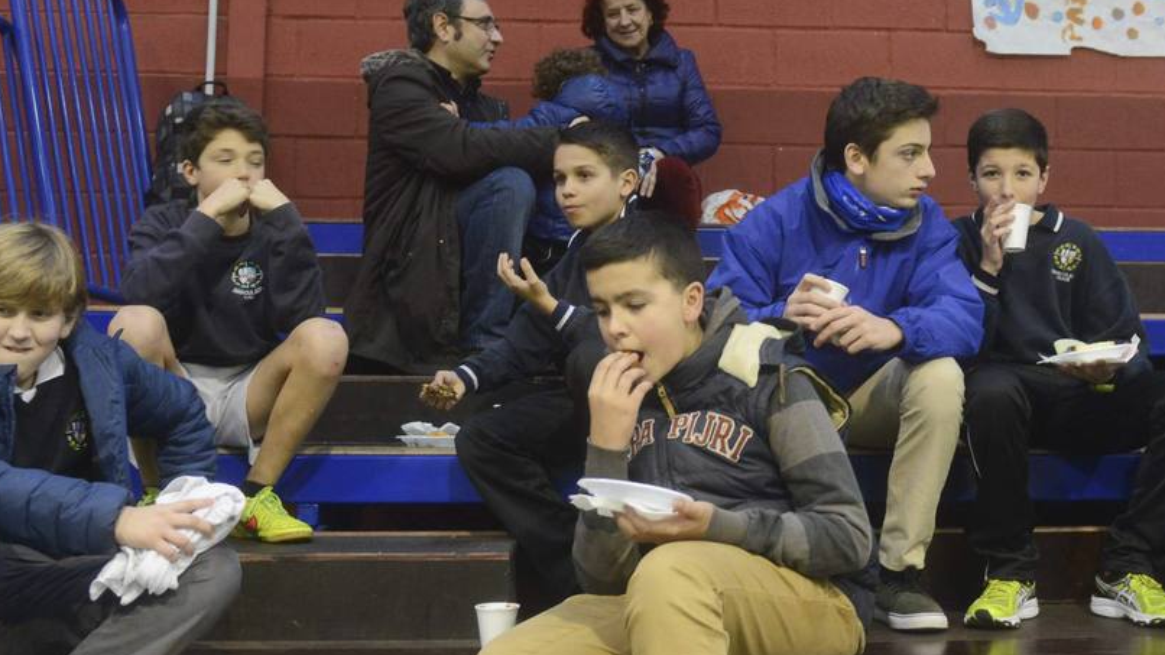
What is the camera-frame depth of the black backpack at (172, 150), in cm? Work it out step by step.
Edge pixels: (205, 82), (152, 205)
Actual size across the line of sight ≈ 35.6 cm
Size in pixels = √((205 − 152)² + (205 − 82)²) = 134 px
Focal length ≈ 1580 px
Depth = focal length × actual size ÷ size in pixels = 1580 × 35.6 ÷ 134 = 419.8 cm
